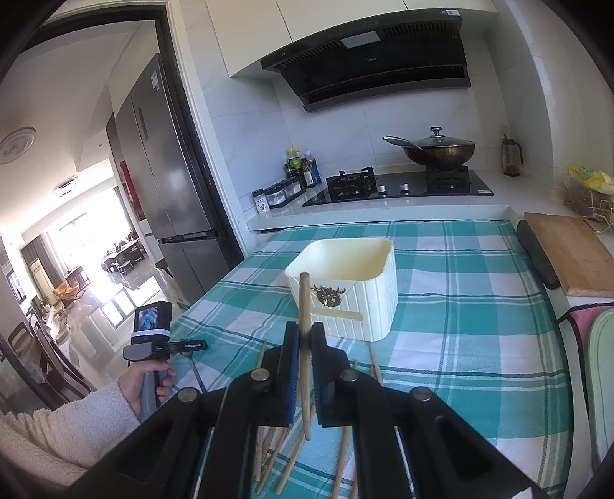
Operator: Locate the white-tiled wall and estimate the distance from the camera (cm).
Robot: [345, 130], 113 centimeters
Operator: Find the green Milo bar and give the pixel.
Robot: not in view
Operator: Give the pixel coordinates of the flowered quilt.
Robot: not found
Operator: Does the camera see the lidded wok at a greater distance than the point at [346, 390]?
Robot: yes
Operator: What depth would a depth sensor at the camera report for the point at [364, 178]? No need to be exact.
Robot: approximately 95 centimeters
